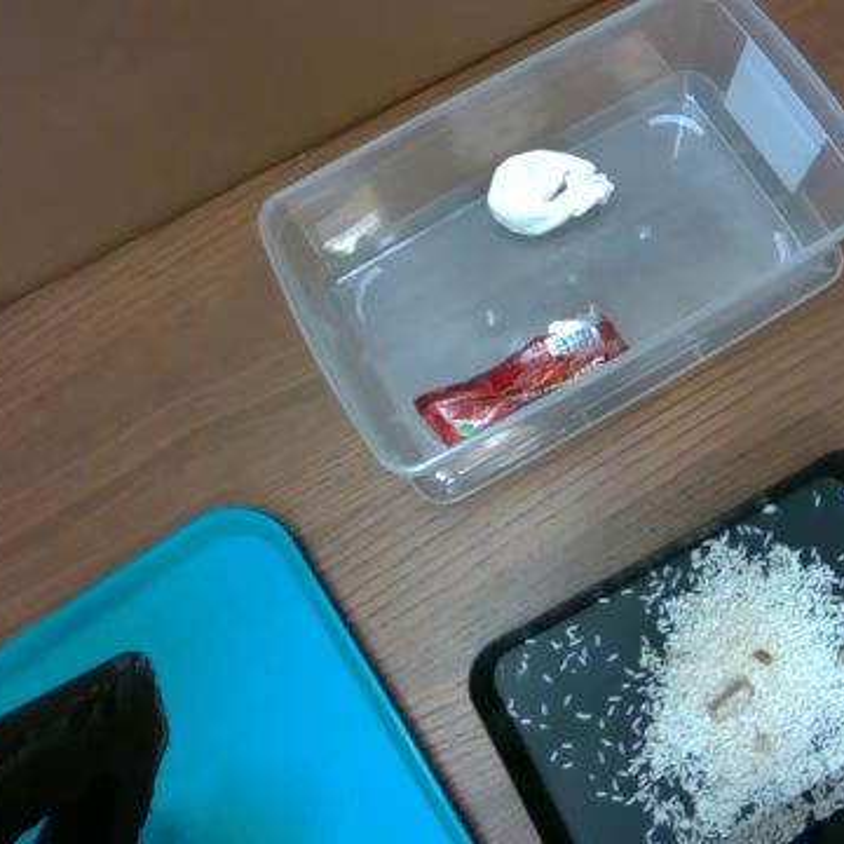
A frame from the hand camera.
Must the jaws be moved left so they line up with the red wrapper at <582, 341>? no
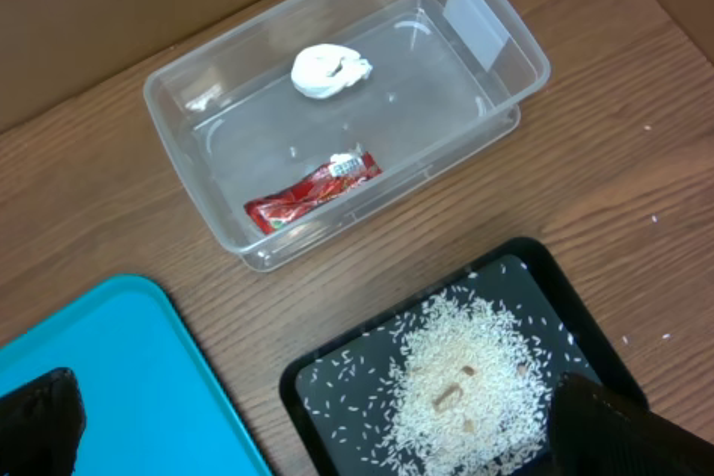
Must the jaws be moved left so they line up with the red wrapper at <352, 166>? no
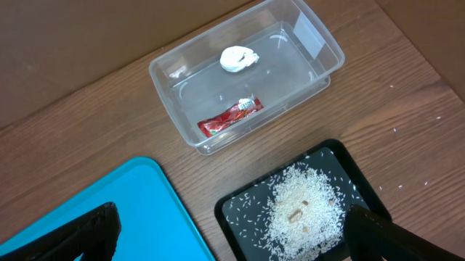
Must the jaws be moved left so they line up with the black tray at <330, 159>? no
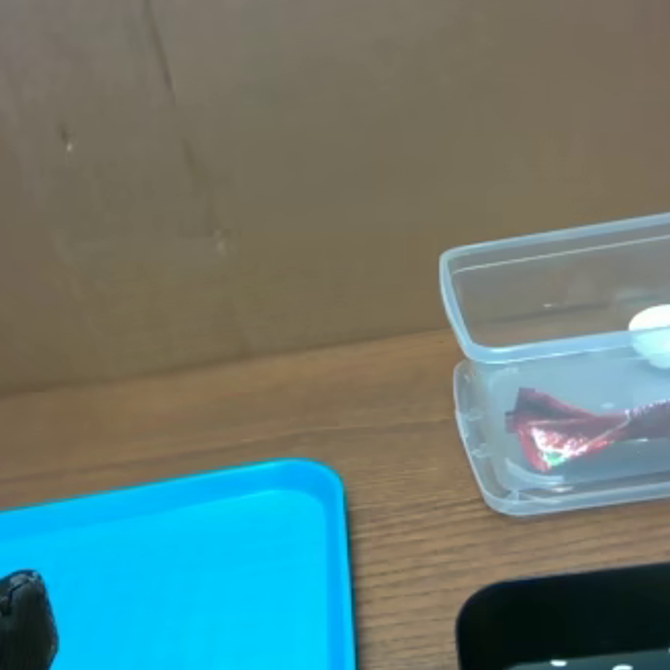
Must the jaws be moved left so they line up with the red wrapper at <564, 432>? no
